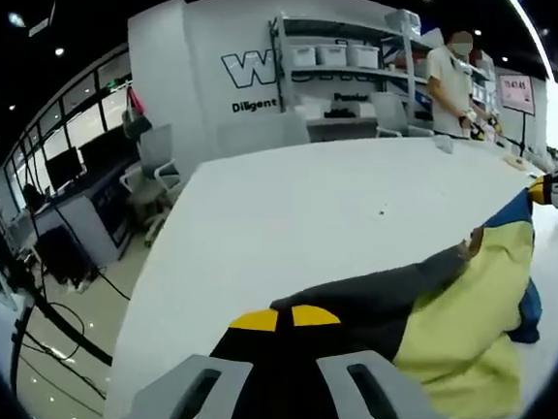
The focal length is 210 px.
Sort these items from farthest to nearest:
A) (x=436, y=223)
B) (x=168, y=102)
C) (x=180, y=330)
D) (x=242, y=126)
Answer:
(x=168, y=102), (x=242, y=126), (x=436, y=223), (x=180, y=330)

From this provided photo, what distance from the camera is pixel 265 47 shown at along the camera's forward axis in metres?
1.89

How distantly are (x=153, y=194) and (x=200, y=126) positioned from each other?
38.00 inches

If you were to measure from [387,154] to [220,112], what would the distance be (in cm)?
208.8

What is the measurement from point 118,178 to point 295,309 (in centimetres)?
211.7

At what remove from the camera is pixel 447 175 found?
1.651 ft

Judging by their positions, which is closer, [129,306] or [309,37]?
[129,306]

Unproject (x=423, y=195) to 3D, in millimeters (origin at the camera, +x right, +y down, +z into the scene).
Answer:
(360, -37, 418)

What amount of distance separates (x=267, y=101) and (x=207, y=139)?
2.776 ft

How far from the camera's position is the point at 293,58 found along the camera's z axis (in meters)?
1.58

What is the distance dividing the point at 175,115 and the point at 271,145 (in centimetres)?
160.3

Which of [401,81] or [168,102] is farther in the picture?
[401,81]

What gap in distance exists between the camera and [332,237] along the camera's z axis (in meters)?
0.34

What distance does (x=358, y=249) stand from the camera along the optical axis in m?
0.31

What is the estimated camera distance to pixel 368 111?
1989 millimetres

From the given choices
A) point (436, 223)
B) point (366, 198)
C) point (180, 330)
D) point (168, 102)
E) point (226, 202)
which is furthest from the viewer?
point (168, 102)

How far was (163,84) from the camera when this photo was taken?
5.488 feet

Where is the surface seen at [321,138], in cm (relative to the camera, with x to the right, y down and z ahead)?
(51.4, -86.8, 237.0)

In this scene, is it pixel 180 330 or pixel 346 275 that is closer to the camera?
pixel 180 330

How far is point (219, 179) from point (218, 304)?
18.39 inches

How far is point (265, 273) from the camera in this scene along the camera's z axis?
0.953ft

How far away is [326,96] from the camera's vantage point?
231.0 cm

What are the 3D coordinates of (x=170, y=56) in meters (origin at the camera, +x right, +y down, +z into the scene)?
(-1.173, -1.665, 1.532)
